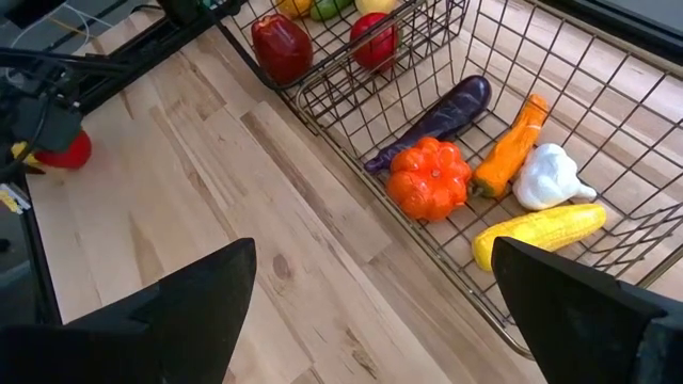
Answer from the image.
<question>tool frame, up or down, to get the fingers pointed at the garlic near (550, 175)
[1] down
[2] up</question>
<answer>[1] down</answer>
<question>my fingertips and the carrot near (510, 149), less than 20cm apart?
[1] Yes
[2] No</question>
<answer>[2] No</answer>
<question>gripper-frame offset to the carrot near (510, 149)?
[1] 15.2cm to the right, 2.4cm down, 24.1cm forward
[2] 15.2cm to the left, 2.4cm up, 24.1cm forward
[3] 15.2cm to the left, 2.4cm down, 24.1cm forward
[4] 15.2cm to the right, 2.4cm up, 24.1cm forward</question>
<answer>[1] 15.2cm to the right, 2.4cm down, 24.1cm forward</answer>
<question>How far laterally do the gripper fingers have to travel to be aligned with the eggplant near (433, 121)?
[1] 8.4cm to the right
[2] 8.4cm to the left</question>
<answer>[1] 8.4cm to the right</answer>
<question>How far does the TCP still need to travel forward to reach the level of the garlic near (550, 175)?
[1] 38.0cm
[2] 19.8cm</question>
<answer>[2] 19.8cm</answer>
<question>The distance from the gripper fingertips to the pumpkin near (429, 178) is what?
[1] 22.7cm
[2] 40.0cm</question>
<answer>[1] 22.7cm</answer>
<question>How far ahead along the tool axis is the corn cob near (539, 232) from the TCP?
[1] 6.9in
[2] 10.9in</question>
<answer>[1] 6.9in</answer>
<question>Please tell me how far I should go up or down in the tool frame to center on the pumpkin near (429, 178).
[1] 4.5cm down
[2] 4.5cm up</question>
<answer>[1] 4.5cm down</answer>
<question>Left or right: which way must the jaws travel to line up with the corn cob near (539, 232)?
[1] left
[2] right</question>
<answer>[2] right</answer>
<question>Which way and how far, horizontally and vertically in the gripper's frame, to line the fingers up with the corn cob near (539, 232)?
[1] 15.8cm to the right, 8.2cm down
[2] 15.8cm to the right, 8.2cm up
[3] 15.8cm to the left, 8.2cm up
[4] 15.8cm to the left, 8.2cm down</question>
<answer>[1] 15.8cm to the right, 8.2cm down</answer>
